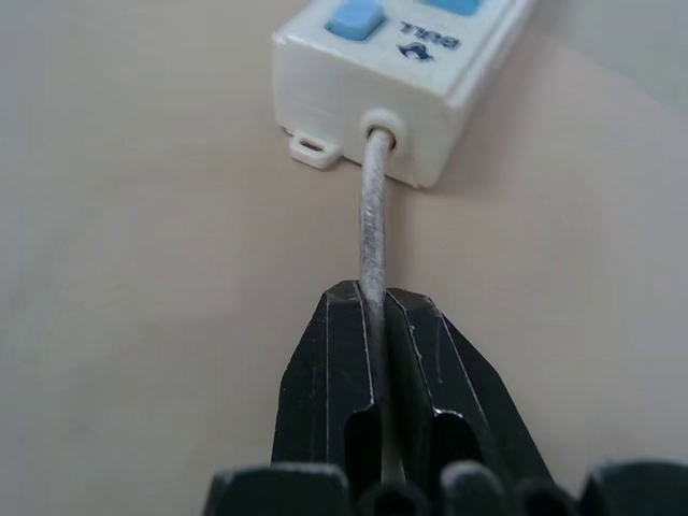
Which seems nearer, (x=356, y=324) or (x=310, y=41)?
(x=356, y=324)

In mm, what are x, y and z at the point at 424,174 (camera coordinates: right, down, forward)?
(27, -26, 135)

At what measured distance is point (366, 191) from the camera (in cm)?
10.4

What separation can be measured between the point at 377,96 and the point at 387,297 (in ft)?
0.217

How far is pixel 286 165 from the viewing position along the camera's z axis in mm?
146

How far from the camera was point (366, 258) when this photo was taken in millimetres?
95

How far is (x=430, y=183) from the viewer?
0.136 metres

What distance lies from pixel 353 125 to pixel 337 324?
81mm

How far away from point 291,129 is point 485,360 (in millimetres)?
105

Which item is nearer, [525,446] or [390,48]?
[525,446]

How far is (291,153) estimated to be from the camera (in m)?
0.144

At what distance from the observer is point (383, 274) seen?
9.3 centimetres

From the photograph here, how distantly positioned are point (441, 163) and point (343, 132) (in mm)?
33

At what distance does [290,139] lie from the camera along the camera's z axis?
0.495ft

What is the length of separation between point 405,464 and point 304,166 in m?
0.104

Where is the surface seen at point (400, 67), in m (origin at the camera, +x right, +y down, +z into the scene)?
(0.018, -0.054, 0.121)

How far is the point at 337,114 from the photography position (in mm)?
134

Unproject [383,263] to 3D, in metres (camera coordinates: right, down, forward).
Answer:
(0.010, 0.001, 0.094)

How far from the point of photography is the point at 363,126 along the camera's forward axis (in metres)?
0.130

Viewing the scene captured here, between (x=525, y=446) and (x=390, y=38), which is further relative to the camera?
(x=390, y=38)

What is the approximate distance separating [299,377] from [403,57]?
0.099m
